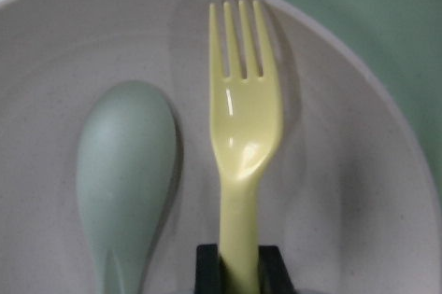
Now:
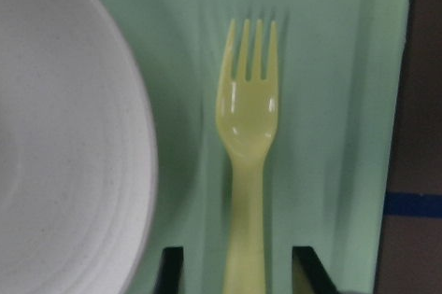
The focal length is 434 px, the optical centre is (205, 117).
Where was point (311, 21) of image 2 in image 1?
out of view
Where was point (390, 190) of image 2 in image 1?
out of view
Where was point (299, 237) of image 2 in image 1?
out of view
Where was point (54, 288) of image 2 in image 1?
out of view
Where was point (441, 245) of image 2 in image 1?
out of view
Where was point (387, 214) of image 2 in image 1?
out of view
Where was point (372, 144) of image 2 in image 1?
out of view
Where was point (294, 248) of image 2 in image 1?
on the gripper
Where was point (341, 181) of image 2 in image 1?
out of view
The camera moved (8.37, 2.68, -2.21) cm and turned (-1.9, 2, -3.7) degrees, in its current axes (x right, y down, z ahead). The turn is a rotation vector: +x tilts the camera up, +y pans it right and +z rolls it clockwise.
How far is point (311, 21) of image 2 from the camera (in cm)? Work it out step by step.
Same point in image 1: out of view, so can't triangulate
Estimated depth ≈ 17.7 cm
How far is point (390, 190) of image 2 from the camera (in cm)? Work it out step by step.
Same point in image 1: out of view, so can't triangulate
Estimated depth ≈ 18.1 cm
